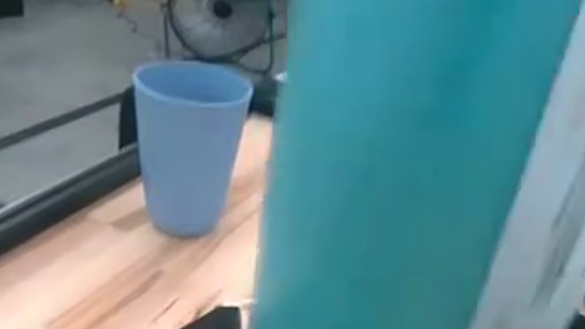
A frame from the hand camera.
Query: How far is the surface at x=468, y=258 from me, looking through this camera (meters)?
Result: 0.069 meters
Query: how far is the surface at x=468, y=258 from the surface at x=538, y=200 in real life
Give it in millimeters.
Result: 11 millimeters
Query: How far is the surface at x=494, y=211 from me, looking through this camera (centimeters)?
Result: 6.7 centimeters
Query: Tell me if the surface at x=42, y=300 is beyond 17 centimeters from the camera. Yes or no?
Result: yes
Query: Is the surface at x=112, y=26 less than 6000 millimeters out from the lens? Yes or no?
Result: yes
